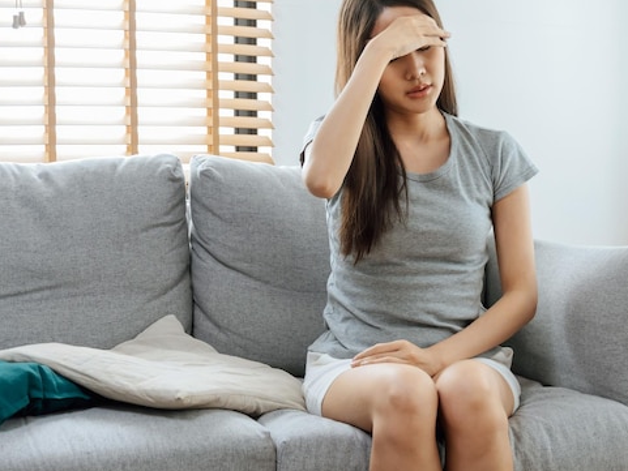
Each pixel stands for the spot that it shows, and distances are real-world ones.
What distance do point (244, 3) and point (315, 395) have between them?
1.65m

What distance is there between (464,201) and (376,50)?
0.33 m

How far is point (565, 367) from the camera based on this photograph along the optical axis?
1.87 metres

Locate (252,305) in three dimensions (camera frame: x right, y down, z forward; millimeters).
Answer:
(-131, 151, 2076)

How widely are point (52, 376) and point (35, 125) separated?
1.19 m

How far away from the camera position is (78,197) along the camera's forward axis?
6.77 feet

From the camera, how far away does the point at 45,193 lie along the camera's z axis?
80.8 inches

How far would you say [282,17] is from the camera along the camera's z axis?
2.85 meters

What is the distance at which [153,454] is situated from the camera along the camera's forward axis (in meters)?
1.48

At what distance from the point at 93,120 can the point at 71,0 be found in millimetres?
332

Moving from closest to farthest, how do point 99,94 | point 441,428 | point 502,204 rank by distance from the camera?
point 441,428 → point 502,204 → point 99,94

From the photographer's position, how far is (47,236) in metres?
2.01

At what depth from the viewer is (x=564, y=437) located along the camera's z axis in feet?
5.32

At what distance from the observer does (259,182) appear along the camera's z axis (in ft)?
7.05

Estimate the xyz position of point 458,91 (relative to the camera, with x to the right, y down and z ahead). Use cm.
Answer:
(45, -44, 300)

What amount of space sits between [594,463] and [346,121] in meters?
0.73

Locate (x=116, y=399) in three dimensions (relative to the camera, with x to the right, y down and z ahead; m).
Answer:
(-0.34, 0.28, 1.67)

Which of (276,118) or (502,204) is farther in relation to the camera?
(276,118)

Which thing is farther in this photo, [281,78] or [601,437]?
[281,78]

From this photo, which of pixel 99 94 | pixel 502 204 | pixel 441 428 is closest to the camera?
pixel 441 428

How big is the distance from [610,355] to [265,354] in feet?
2.33

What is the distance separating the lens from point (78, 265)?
2.02m

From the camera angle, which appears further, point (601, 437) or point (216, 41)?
point (216, 41)
